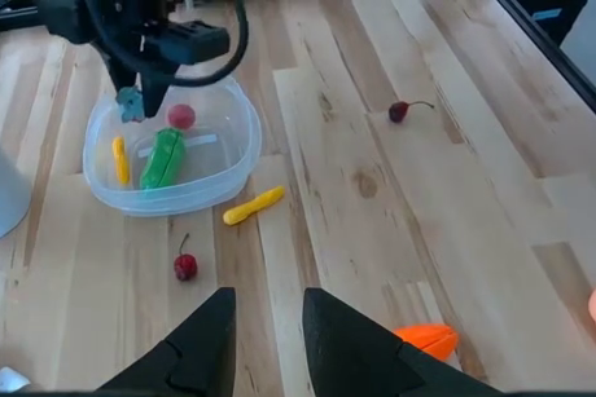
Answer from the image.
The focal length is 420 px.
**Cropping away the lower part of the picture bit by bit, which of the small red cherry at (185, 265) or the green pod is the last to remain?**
The green pod.

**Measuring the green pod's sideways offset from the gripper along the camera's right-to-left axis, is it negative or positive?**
Positive.

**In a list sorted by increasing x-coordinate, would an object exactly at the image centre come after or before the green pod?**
After.

